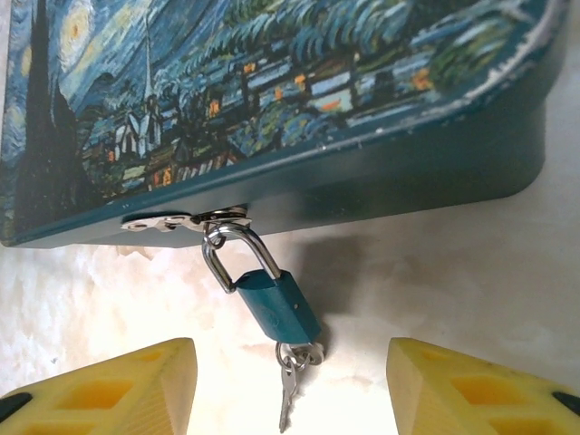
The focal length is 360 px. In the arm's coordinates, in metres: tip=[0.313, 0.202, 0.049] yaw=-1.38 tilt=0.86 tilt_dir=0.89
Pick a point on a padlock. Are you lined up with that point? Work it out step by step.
Padlock: pixel (276, 303)
Where the gripper would land if lowered vertically: (358, 337)
Gap right in the picture ≈ -0.015 m
Gap up in the picture ≈ 0.012 m
Picture right, in the arm's axes = (cos(yaw), sin(yaw)) = (cos(-1.38), sin(-1.38)) = (0.190, -0.982)
Picture up, in the arm's axes = (-sin(yaw), cos(yaw)) = (0.982, 0.190)
Move = gap right · picture right + gap up · picture up = -0.015 · (0.190, -0.982) + 0.012 · (0.982, 0.190) = (0.009, 0.017) m
Goal = tip + move = (0.313, 0.202) + (0.009, 0.017) = (0.322, 0.219) m
Length of the move = √(0.009² + 0.017²) = 0.019 m
Lined up (within 0.02 m)? 0.019 < 0.02, so yes
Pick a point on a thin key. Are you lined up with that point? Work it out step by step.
Thin key: pixel (288, 372)
Where the gripper would land if lowered vertically: (358, 337)
Gap right in the picture ≈ -0.030 m
Gap up in the picture ≈ -0.016 m
Picture right, in the arm's axes = (cos(yaw), sin(yaw)) = (cos(-1.38), sin(-1.38)) = (0.190, -0.982)
Picture up, in the arm's axes = (-sin(yaw), cos(yaw)) = (0.982, 0.190)
Move = gap right · picture right + gap up · picture up = -0.030 · (0.190, -0.982) + (-0.016) · (0.982, 0.190) = (-0.021, 0.026) m
Goal = tip + move = (0.313, 0.202) + (-0.021, 0.026) = (0.292, 0.228) m
Length of the move = √((-0.021)² + 0.026²) = 0.033 m
Lined up (within 0.02 m)? 0.033 ≥ 0.02, so no
